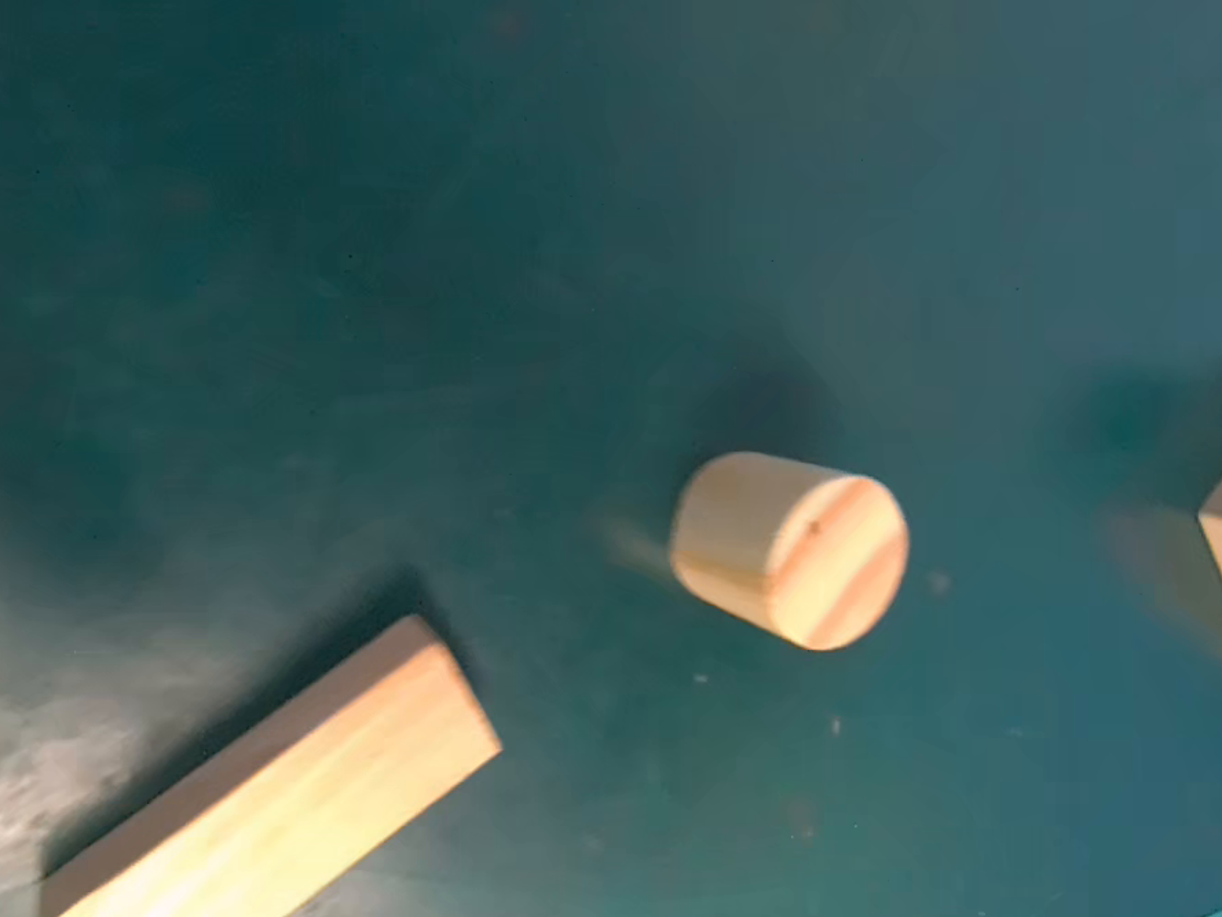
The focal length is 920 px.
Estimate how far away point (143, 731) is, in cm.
15.1
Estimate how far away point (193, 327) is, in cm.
13.8
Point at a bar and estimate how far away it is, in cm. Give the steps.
Pixel: (266, 825)
Opposite edges: (211, 755), (314, 895)
Span in the image = √((314 - 211)² + (895 - 755)²) = 174 px
Physical span ≈ 2.7 cm
Depth = focal length · physical span / span in the image = 920 · 2.7 / 174 = 14.3 cm
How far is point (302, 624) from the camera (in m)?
0.157
